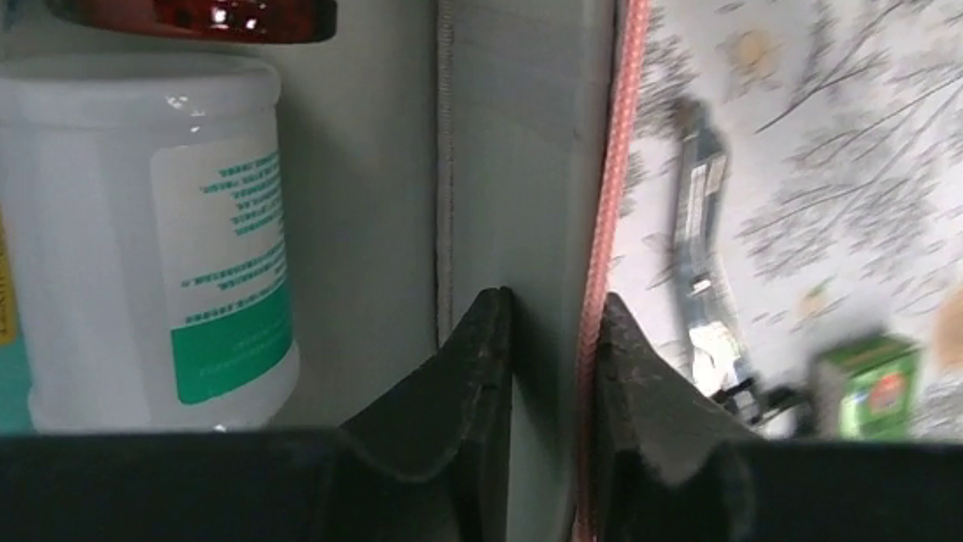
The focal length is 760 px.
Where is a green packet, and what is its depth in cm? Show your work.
Position in the image: (867, 370)
Opposite edges: (811, 387), (916, 387)
Size in pixels = 916 - 811 = 105 px
Real size ~ 3.8 cm
Distance = focal length * real size / size in pixels = 760 * 3.8 / 105 = 27.5 cm
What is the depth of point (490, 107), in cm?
14.5
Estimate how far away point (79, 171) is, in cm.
12.4
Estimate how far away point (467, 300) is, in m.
0.163
